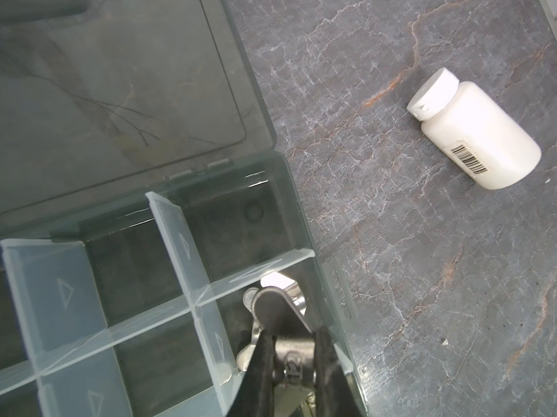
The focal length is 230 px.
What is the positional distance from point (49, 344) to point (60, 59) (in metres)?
0.187

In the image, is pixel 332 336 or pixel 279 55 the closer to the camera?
pixel 332 336

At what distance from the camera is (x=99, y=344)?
0.428 feet

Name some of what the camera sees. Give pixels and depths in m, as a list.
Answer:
- silver wing nut (273, 308): 0.096 m

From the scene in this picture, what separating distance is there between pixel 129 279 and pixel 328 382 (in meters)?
0.161

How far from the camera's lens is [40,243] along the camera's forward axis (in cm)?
14.4

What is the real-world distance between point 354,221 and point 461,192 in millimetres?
117

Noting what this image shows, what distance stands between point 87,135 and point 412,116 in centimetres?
27.6

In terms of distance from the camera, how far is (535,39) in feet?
0.821

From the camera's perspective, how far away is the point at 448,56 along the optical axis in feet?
0.760

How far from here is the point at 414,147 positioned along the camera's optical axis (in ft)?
0.708

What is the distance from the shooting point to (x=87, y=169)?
0.589ft

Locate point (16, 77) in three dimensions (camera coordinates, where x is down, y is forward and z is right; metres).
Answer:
(-0.089, 0.181, -0.189)

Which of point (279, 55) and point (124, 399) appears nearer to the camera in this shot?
point (124, 399)

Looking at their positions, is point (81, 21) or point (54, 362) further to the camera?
point (81, 21)

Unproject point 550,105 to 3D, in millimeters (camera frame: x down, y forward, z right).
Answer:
(-109, 243, 308)

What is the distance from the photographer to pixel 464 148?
18.7 cm

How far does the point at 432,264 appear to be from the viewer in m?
0.206
